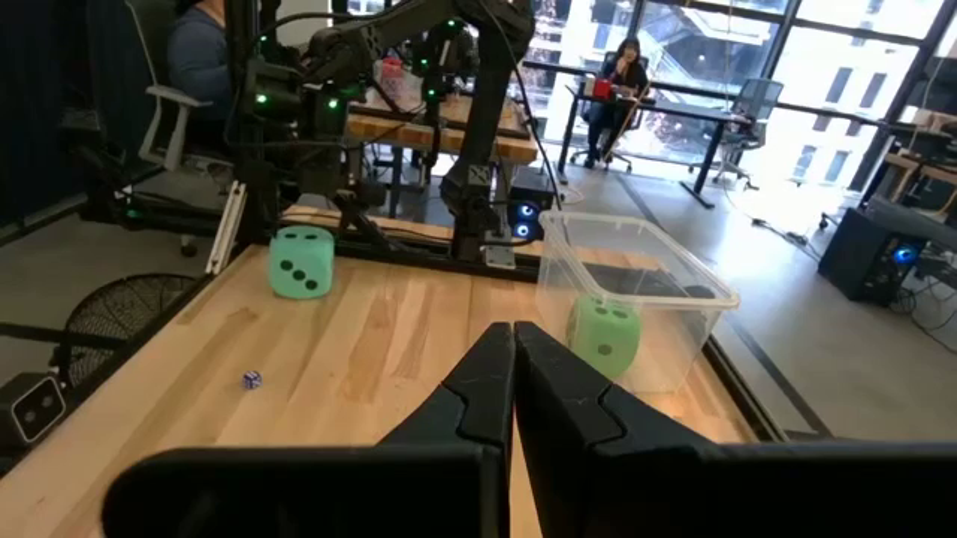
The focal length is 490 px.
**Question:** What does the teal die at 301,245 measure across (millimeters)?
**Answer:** 86 millimeters

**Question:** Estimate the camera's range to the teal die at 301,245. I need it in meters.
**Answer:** 0.670 meters

